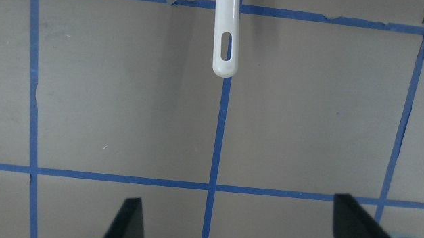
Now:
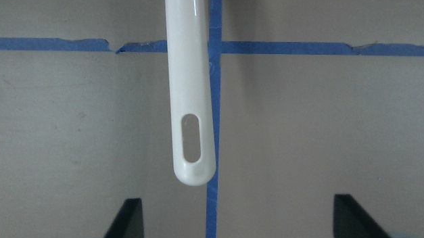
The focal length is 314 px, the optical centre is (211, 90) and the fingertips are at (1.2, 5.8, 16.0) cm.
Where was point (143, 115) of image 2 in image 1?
[183, 50]
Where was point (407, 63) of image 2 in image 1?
[361, 32]
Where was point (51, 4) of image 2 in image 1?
out of view
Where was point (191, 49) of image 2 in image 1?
out of view
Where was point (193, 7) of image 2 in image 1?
out of view
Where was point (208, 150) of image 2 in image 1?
[235, 55]
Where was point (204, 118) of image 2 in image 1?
[235, 36]
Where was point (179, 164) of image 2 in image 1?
[217, 61]
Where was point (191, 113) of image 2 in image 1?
[228, 31]
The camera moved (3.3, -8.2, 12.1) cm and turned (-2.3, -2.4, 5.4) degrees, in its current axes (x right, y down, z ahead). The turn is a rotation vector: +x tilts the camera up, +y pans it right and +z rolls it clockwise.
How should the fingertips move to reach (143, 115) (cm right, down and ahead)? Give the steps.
Match in image 1: (183, 50)
Lens distortion: small
With the camera's turn undone = (183, 50) rotated by (2.3, 2.4, -5.4) degrees = (192, 39)
Disparity in y = 39 - 115 = -76 px
Pixels from centre = 39 - 90 = -51 px
Depth = (focal length * move down - pixels from centre * move ahead) / disparity = (314 * (-8.2) - (-51) * 12.1) / (-76) = (-2574.8 - (-617.1)) / (-76) = -1957.7 / (-76) = 25.8 cm
Right of the camera = (x - centre x) * depth / focal length = (143 - 211) * 25.8 / 314 = -5.6 cm
Down from the camera = (y - centre y) * depth / focal length = (115 - 90) * 25.8 / 314 = 2.1 cm
Offset = (right, down, depth) - fingertips = (-5.6, 2.1, 25.8) - (1.2, 5.8, 16.0) = (-6.8, -3.7, 9.8) cm
Between the fingers? no
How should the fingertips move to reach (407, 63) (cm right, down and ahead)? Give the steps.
Match in image 1: (361, 32)
Lens distortion: small
With the camera's turn undone = (361, 32) rotated by (2.3, 2.4, -5.4) degrees = (372, 3)
Disparity in y = 3 - 63 = -60 px
Pixels from centre = 3 - 90 = -87 px
Depth = (focal length * move down - pixels from centre * move ahead) / disparity = (314 * (-8.2) - (-87) * 12.1) / (-60) = (-2574.8 - (-1052.7)) / (-60) = -1522.1 / (-60) = 25.4 cm
Right of the camera = (x - centre x) * depth / focal length = (407 - 211) * 25.4 / 314 = 15.9 cm
Down from the camera = (y - centre y) * depth / focal length = (63 - 90) * 25.4 / 314 = -2.2 cm
Offset = (right, down, depth) - fingertips = (15.9, -2.2, 25.4) - (1.2, 5.8, 16.0) = (14.7, -8.0, 9.4) cm
Between the fingers? no
